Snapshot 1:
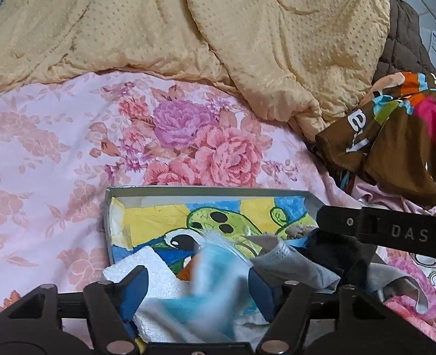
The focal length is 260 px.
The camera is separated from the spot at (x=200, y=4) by 60.8 centimeters.
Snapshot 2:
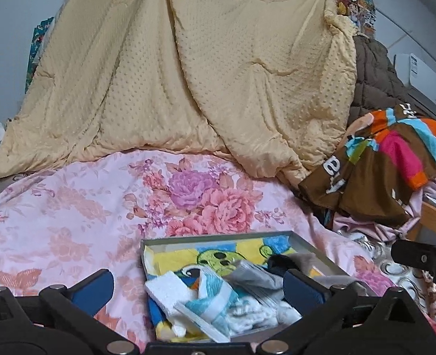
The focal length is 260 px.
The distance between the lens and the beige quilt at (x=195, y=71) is 86.1 centimeters.
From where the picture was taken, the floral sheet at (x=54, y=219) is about 36.8 centimeters away.
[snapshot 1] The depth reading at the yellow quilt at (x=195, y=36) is 60.3 centimeters.
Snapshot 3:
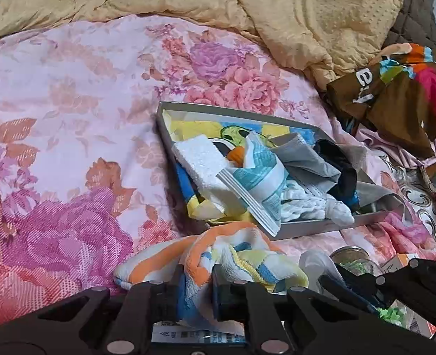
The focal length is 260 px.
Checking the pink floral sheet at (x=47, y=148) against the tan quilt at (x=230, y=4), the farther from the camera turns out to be the tan quilt.
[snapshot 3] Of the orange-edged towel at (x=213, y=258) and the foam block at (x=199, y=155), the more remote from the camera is the foam block.
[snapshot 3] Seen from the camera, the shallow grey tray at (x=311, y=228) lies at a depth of 28.4 centimeters.
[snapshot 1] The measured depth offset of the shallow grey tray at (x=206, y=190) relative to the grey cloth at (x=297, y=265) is 20.0 centimeters.
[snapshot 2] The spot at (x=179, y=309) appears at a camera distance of 26.9 centimeters.
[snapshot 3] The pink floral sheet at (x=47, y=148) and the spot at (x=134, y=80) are 24.7 centimeters apart.
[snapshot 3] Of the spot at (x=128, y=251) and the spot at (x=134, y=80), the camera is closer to the spot at (x=128, y=251).
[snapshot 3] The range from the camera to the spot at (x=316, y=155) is 27.3 centimeters.
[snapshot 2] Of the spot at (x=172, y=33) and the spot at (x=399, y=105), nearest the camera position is the spot at (x=399, y=105).
